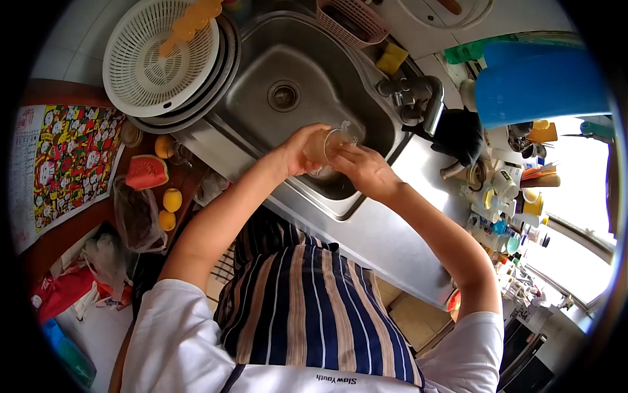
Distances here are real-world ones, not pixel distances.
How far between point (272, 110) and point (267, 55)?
19.1cm

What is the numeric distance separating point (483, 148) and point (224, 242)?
2.380 ft

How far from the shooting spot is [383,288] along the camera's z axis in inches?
69.32

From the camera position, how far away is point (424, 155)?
990mm

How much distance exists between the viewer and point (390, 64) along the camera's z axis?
0.43 m

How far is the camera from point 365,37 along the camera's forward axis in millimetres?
402

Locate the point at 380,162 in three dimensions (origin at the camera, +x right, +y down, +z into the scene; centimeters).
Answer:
(11.5, -4.6, 33.5)

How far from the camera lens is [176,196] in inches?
20.38

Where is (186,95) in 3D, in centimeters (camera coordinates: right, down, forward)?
(-20.9, -15.2, 25.3)

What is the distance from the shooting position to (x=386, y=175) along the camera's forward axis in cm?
33.0

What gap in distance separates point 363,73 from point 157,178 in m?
0.64

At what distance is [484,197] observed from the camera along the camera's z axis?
483 millimetres

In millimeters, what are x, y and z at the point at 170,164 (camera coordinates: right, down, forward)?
(-442, -74, 498)

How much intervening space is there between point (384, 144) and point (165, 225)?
73.4 centimetres

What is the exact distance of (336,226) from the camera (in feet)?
1.86

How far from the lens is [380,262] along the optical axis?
63.1 cm
